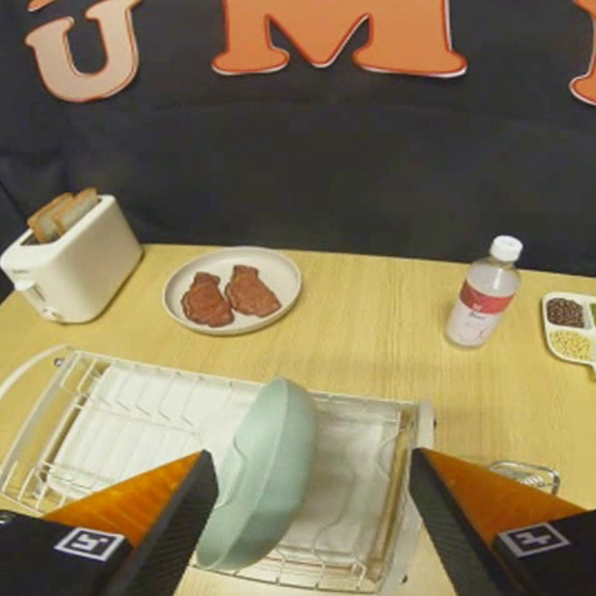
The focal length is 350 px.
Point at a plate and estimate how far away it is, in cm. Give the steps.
Position in the image: (275, 269)
Edge pixels: (163, 298), (301, 283)
Apparent size = sqrt((301 - 163)**2 + (298 - 283)**2) = 139 px
Actual size ~ 21.1 cm
Distance from the camera = focal length * actual size / apparent size = 350 * 21.1 / 139 = 53.1 cm
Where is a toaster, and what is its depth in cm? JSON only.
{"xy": [70, 273], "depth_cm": 43.7}
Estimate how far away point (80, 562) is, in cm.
5.5
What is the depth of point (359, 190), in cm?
53.8
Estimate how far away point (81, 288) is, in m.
0.463
